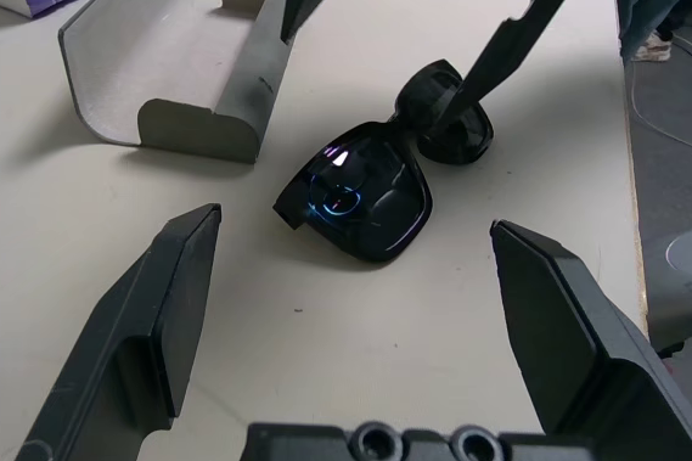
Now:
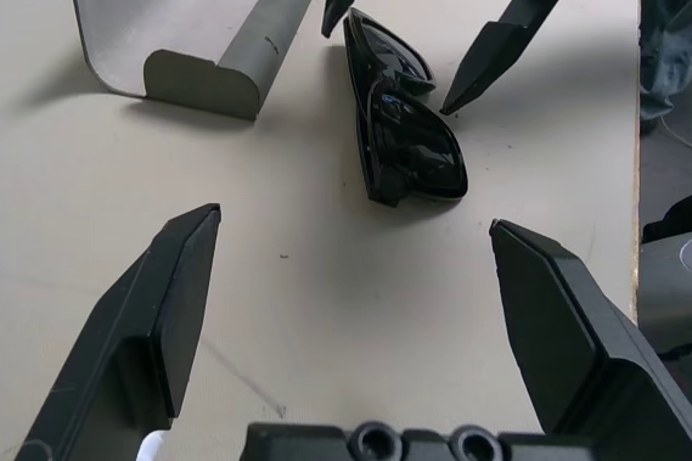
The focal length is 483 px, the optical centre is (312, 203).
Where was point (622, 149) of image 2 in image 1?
[616, 168]
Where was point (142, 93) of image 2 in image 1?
[137, 141]
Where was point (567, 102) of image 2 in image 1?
[559, 122]
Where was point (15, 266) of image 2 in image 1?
[22, 343]
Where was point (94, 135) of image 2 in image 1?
[91, 191]
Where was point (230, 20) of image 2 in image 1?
[218, 55]
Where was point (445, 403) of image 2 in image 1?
hidden
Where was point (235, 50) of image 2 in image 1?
[230, 94]
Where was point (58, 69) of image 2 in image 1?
[47, 120]
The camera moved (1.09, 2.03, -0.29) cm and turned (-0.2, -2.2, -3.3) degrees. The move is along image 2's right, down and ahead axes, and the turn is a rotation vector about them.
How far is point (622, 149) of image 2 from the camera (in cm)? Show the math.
Match in image 1: (616, 168)
Lens distortion: small
Without the rotation = (616, 168) rotated by (0.2, 2.2, 3.3) degrees = (644, 184)
Parallax in y = 184 - 149 = 35 px
Pixels from centre = 184 - 203 = -19 px
Depth = (focal length × move down - pixels from centre × move ahead) / parallax = (483 × 2.03 - (-19) × (-0.29)) / 35 = (980.49 - 5.51) / 35 = 974.98 / 35 = 27.9 cm
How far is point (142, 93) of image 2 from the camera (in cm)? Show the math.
Match in image 1: (137, 141)
Lens distortion: small
Without the rotation = (137, 141) rotated by (0.2, 2.2, 3.3) degrees = (161, 131)
Parallax in y = 131 - 93 = 38 px
Pixels from centre = 131 - 203 = -72 px
Depth = (focal length × move down - pixels from centre × move ahead) / parallax = (483 × 2.03 - (-72) × (-0.29)) / 38 = (980.49 - 20.88) / 38 = 959.61 / 38 = 25.3 cm
